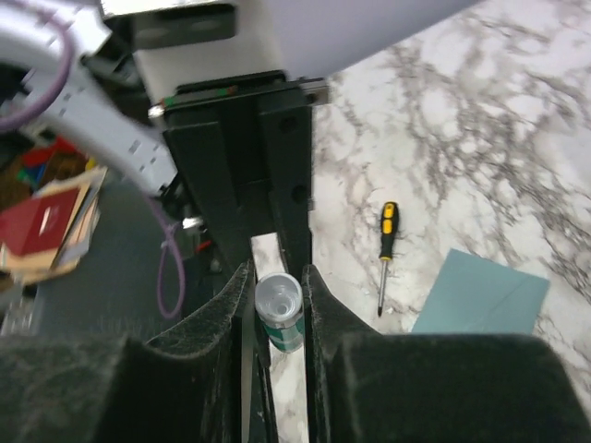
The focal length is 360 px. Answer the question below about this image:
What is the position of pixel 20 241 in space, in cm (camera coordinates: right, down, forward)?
(-61.6, 3.8, 79.3)

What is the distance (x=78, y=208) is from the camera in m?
0.81

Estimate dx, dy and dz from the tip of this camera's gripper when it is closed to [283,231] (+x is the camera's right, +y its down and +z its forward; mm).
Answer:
(-1, -16, 22)

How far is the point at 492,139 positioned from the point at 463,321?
26.4 cm

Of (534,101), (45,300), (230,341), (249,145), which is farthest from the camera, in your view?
(45,300)

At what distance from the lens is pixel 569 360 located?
0.36 metres

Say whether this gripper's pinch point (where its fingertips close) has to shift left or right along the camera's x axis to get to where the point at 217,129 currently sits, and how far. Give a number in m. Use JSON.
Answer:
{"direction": "left", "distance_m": 0.027}

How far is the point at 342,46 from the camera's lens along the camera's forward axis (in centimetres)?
72.1

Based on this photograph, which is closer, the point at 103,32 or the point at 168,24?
the point at 168,24

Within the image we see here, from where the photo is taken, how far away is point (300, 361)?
46.8cm

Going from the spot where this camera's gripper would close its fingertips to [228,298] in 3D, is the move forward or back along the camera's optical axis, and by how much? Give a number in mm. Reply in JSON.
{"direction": "back", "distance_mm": 46}

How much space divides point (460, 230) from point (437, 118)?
0.20m

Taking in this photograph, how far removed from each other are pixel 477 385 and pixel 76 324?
789 millimetres

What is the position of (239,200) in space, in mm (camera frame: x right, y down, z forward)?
(-28, -11, 170)

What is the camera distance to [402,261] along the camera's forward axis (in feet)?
1.57

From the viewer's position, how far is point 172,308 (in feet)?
1.95

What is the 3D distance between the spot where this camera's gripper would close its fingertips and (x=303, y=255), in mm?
28

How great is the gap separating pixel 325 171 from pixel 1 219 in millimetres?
762

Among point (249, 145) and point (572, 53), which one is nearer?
point (249, 145)

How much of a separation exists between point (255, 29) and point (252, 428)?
142 mm

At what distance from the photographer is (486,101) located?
0.54m

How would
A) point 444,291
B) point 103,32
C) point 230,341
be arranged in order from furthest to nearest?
point 444,291 → point 103,32 → point 230,341

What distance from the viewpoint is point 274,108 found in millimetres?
146

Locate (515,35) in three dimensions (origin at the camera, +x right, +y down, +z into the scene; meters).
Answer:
(0.353, -0.306, 0.580)

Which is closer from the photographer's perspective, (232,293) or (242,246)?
(232,293)

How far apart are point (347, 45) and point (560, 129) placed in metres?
0.42

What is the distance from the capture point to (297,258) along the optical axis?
175mm
